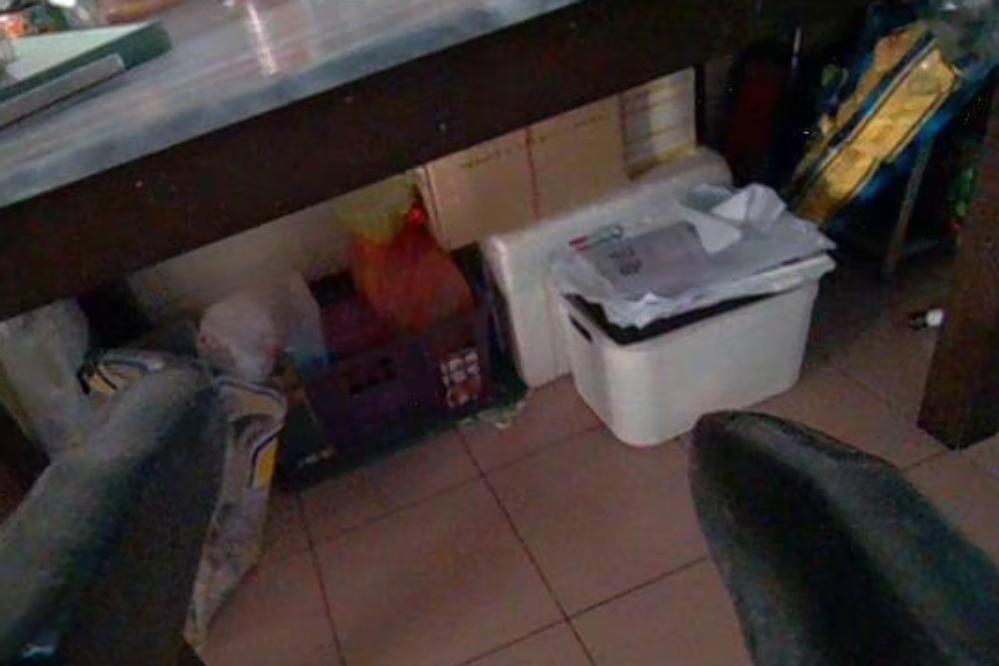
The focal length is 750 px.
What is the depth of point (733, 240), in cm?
96.5
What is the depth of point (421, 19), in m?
0.453
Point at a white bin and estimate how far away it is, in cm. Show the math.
Location: (733, 358)
Edge pixels: (573, 373), (800, 360)
Size in pixels = √((800 - 573)² + (373 - 360)²) = 227 px
Actual size ≈ 31.4 cm
Distance from the camera = focal length × actual size / size in pixels = 750 × 31.4 / 227 = 103.7 cm
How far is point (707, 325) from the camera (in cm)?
94.9
